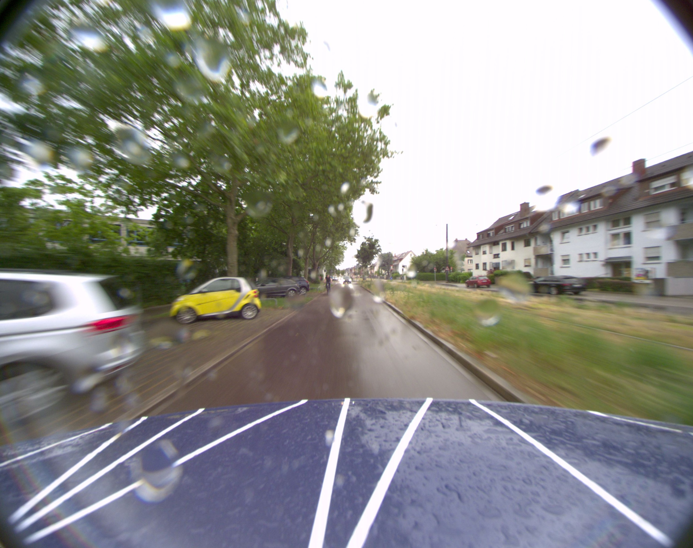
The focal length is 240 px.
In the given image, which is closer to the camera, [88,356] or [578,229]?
[88,356]

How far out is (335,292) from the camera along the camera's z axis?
950 inches

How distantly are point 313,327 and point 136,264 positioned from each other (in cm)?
943

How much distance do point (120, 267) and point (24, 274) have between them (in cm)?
309

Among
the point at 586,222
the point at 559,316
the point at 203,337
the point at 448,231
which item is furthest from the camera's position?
the point at 448,231

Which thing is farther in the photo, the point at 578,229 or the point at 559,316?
the point at 578,229

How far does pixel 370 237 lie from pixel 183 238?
65.2 feet

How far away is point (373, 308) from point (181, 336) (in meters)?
8.23

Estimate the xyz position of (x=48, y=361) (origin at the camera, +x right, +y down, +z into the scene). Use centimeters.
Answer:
(-322, 90, 261)

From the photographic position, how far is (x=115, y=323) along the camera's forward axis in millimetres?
3157

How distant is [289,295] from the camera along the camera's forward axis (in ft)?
53.8

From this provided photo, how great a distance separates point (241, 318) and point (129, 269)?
6355 millimetres

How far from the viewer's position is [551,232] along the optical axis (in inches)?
1166

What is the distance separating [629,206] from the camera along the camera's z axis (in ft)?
70.4

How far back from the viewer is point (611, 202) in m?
23.5

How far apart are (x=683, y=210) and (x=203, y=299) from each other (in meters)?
32.6

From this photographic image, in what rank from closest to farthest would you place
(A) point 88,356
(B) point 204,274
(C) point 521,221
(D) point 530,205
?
(A) point 88,356
(B) point 204,274
(C) point 521,221
(D) point 530,205

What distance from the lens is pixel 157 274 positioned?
11.6m

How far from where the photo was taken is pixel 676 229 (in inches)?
708

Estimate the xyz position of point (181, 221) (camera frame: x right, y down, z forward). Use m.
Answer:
(-9.40, -3.13, 13.73)

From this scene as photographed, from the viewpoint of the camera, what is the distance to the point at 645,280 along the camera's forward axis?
16467 millimetres

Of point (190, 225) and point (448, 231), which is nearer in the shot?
point (190, 225)

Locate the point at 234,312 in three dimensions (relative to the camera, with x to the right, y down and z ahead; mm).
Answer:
(-3859, 1225, 8253)
